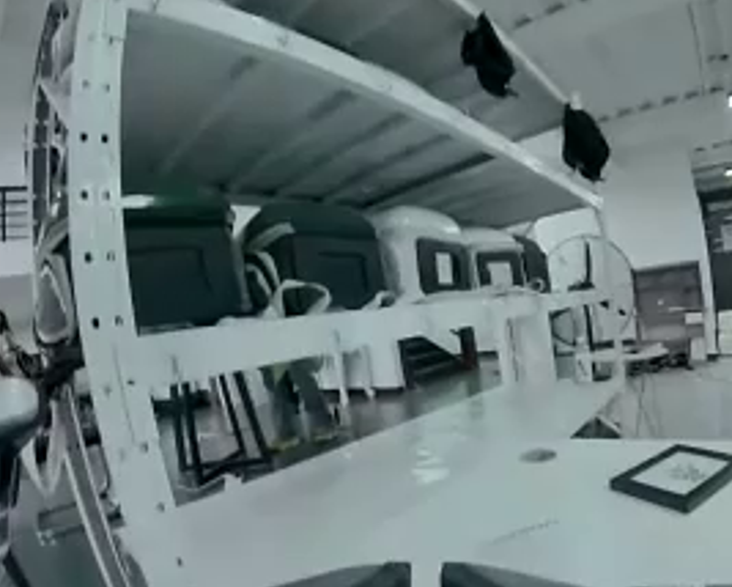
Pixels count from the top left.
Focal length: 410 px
Query: From where this photo was taken, how far away is pixel (313,75)? I need it in cm. No need to be exact.
Result: 61
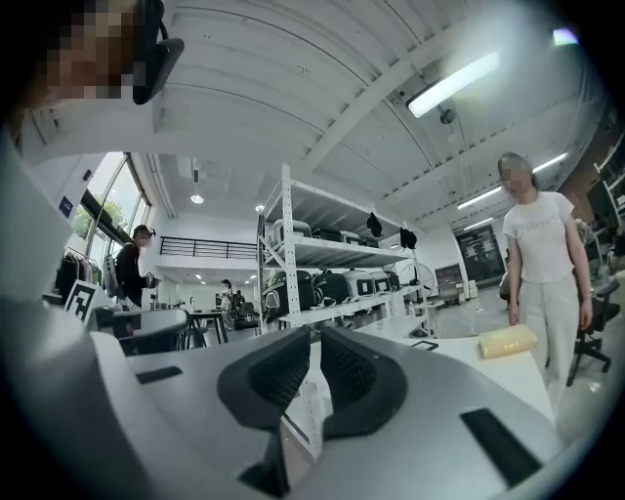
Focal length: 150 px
Query: From where this photo was taken, how far away is pixel (225,160)? I need it in cm. No need to be exact.
Result: 138
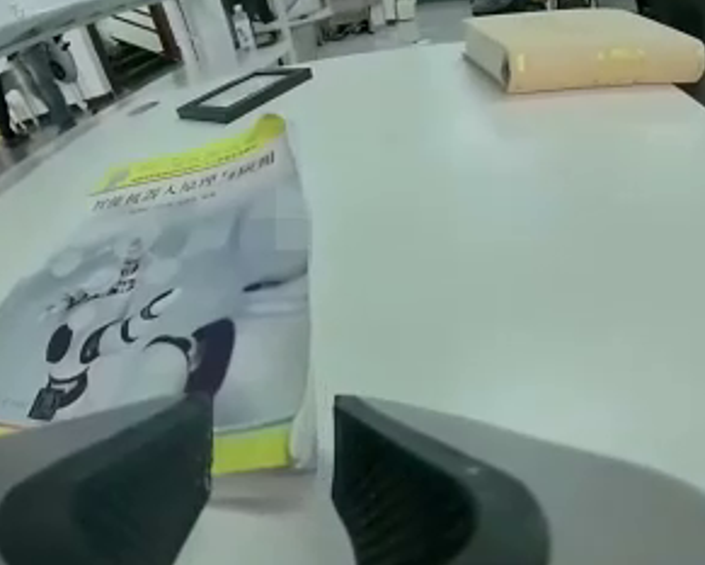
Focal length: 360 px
Query: From where this photo was taken, how far away is the book located at (136,287)? I need it in cm. No need to be exact.
Result: 17
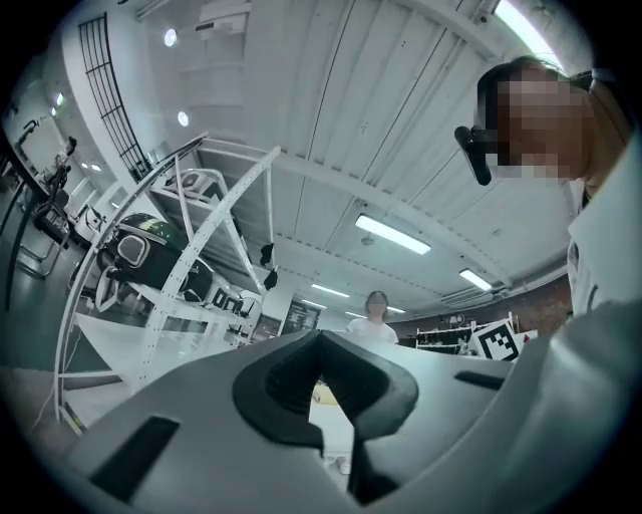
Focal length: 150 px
Query: From where this photo was taken, how far away is the white rack located at (191,241)? I need it in cm. No need to be exact.
Result: 44
